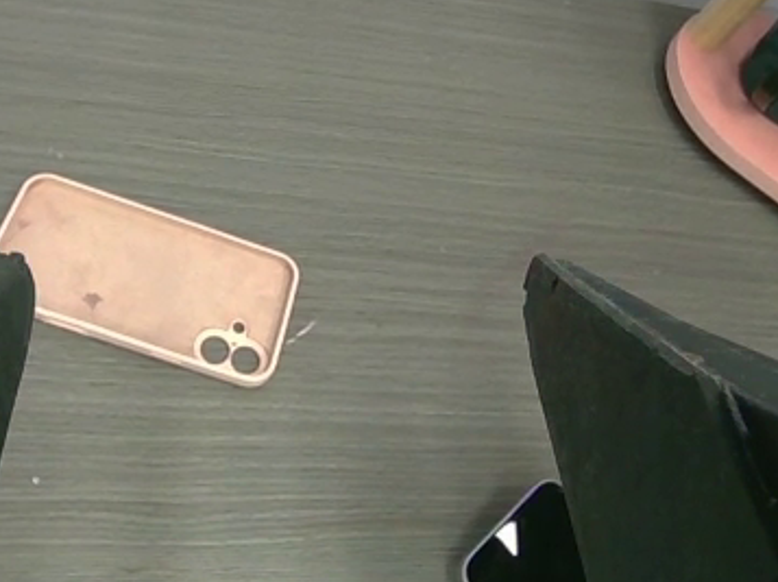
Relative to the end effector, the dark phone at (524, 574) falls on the right.
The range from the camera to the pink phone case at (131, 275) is 470 mm.
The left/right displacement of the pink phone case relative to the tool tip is 85 mm to the left.
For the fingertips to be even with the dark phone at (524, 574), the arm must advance 33 mm.
